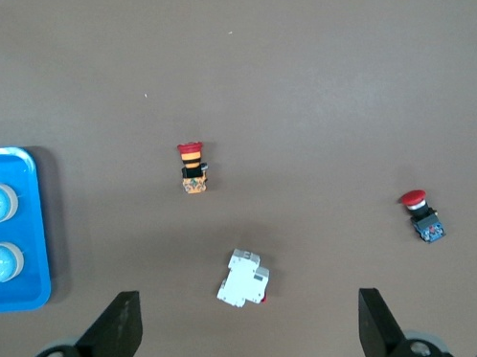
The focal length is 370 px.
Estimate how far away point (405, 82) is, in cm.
57.8
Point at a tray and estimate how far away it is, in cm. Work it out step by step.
Position in the image: (25, 222)
Edges: (9, 147), (9, 311)
Span in the image = 311 - 147 = 164 px
Real span: about 26.3 cm
Depth = focal length * real span / span in the image = 370 * 26.3 / 164 = 59.3 cm
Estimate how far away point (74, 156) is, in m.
0.600
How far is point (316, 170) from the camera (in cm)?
59.4
